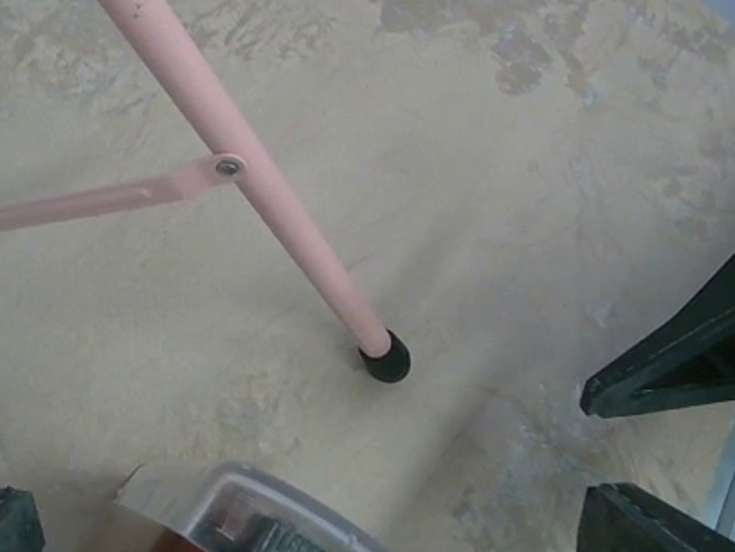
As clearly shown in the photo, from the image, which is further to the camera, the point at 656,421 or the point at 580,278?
the point at 580,278

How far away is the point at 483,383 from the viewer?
0.343 meters

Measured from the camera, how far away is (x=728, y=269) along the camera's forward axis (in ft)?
0.727

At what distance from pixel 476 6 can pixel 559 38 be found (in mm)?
62

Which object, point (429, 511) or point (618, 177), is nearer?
point (429, 511)

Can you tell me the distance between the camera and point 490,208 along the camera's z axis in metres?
0.399

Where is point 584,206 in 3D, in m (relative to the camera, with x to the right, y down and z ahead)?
(0.125, -0.040, 0.423)

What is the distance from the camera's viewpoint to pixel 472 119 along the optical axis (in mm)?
428

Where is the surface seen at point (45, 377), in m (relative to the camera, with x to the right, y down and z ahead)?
(-0.131, 0.041, 0.275)

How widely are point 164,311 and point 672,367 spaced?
0.659 ft

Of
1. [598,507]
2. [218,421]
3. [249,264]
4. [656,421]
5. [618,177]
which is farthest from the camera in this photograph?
[618,177]

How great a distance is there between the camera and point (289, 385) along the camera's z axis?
0.309 meters

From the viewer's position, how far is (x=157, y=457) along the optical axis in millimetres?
275

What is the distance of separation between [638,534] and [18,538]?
0.247 feet

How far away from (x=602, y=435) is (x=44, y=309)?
10.48 inches

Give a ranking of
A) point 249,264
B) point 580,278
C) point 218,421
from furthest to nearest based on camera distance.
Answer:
point 580,278
point 249,264
point 218,421

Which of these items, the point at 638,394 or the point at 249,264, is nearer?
the point at 638,394

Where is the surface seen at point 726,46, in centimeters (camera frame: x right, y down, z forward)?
(27.1, -17.4, 55.7)

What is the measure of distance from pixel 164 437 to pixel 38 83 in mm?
192

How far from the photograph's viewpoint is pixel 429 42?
450mm

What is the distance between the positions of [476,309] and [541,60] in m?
0.204

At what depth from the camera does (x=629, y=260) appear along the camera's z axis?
41.4 cm

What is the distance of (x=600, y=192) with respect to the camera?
434 mm
